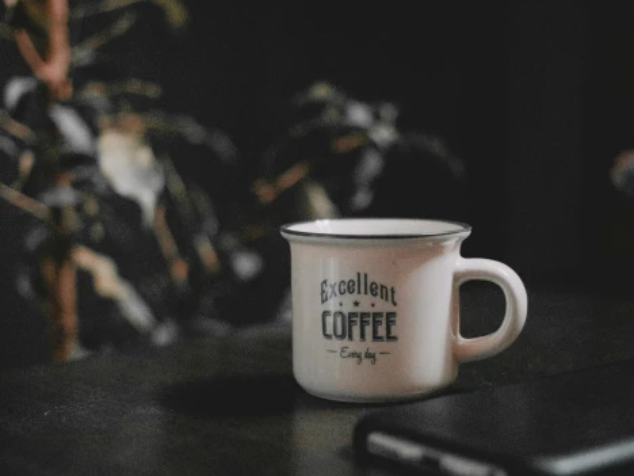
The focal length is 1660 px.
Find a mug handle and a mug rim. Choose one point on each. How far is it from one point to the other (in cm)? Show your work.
Mug handle: at (510, 315), depth ≈ 57.6 cm
Mug rim: at (388, 235), depth ≈ 56.0 cm
Difference across the image ≈ 5.1 cm
Depth difference = 57.6 − 56.0 = 1.6 cm
Total distance = √(difference across the image² + depth difference²) = √(5.1² + 1.6²) = 5.3 cm
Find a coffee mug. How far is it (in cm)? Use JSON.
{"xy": [386, 307], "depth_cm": 55.7}
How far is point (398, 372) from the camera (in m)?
0.56
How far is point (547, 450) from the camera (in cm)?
47.0
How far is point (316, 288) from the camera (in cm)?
56.5
